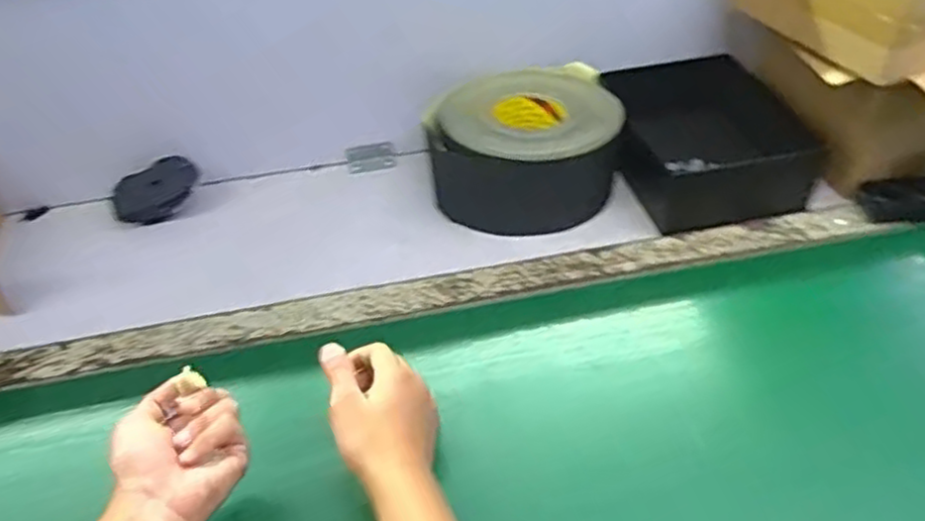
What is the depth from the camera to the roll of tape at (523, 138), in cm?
85.7
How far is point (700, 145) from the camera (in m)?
0.820
